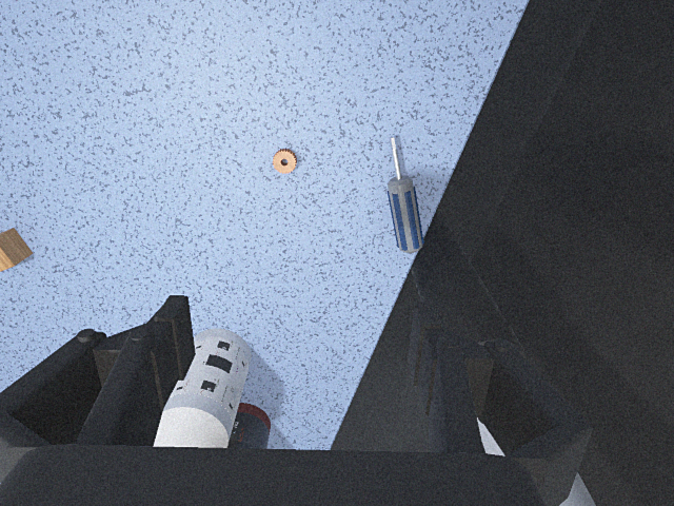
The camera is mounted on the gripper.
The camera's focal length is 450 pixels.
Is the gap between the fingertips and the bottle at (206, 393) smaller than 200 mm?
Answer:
no
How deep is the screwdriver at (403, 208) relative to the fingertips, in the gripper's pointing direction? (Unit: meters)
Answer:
~0.249 m
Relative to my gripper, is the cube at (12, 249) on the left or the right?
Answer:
left
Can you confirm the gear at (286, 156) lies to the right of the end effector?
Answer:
no
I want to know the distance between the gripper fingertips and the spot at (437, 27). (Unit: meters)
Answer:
~0.306 m
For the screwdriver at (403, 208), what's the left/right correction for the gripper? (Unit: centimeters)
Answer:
right by 7.1 cm
